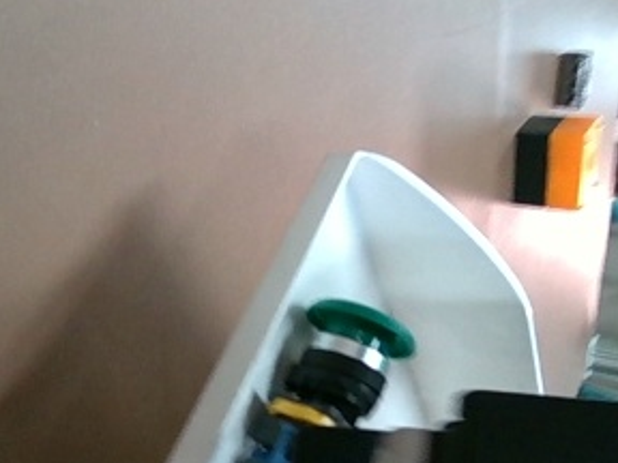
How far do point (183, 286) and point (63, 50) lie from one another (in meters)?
0.118

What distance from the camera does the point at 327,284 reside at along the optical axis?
0.307 meters

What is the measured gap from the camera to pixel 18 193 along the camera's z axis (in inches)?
10.36

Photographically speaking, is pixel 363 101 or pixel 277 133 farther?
pixel 363 101

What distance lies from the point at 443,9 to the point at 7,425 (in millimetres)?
446

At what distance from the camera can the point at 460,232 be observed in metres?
0.342

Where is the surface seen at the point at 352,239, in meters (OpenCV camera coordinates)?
(0.016, 0.004, 0.329)

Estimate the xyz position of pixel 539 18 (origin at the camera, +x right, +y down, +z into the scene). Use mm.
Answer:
(225, -208, 869)

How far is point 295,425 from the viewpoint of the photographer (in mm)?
262

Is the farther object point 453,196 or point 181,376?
point 453,196

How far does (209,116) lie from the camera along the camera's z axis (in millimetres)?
358

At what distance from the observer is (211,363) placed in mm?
383

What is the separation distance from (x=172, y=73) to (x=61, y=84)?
6.4cm

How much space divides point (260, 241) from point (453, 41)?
0.299 meters

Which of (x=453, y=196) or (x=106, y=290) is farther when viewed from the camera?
(x=453, y=196)

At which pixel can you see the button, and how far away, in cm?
(357, 331), 29.1 cm

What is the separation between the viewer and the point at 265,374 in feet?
0.854

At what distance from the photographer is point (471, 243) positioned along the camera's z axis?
1.136 ft
